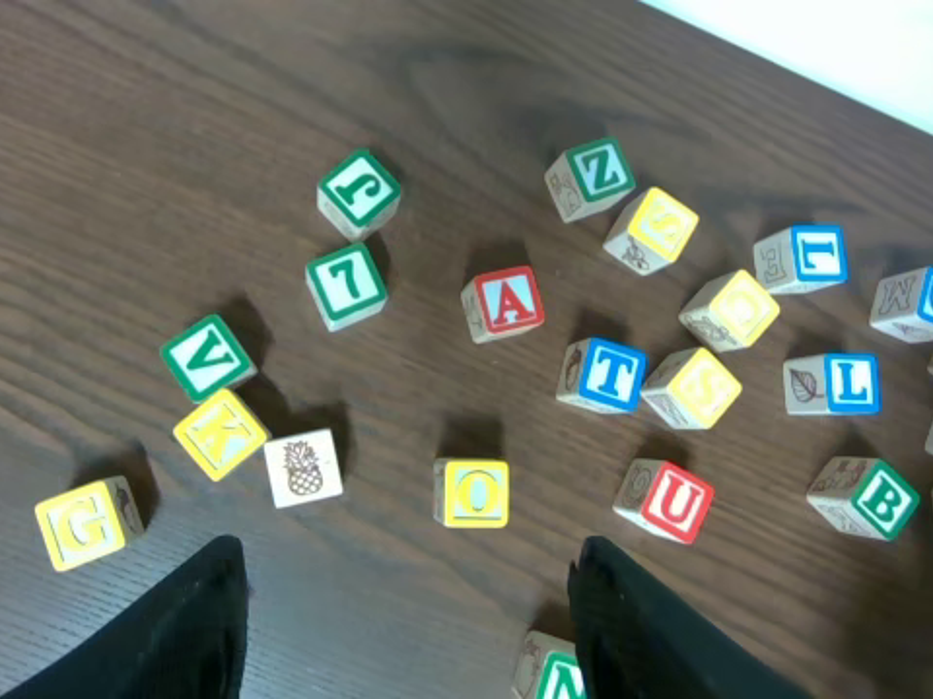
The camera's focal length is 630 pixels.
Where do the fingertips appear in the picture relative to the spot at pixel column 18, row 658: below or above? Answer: The fingertips appear above the spot at pixel column 18, row 658 in the picture.
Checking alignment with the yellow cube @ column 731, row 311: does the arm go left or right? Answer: The yellow cube @ column 731, row 311? right.
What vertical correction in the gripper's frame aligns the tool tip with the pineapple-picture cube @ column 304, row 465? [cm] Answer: Move 9.6 centimeters down.
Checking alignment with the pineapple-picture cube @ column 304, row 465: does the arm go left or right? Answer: The pineapple-picture cube @ column 304, row 465? left.
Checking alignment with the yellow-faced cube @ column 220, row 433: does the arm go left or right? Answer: The yellow-faced cube @ column 220, row 433? left.
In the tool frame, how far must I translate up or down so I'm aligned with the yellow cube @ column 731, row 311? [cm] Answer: The gripper's vertical error to the yellow cube @ column 731, row 311, expressed in its own frame, is 5.0 centimeters down.
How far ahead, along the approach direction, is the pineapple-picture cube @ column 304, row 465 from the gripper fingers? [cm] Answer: Around 15.8 centimeters forward.
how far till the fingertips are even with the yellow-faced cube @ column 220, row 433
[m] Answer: 0.161 meters or so.
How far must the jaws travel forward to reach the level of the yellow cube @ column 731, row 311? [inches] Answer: Still 8.8 inches.
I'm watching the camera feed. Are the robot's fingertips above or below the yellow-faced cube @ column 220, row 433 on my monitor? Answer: The robot's fingertips appear below the yellow-faced cube @ column 220, row 433 in the image.
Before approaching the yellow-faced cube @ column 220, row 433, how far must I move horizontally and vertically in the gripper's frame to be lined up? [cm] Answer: The gripper should go 8.0 centimeters left and 8.2 centimeters down.
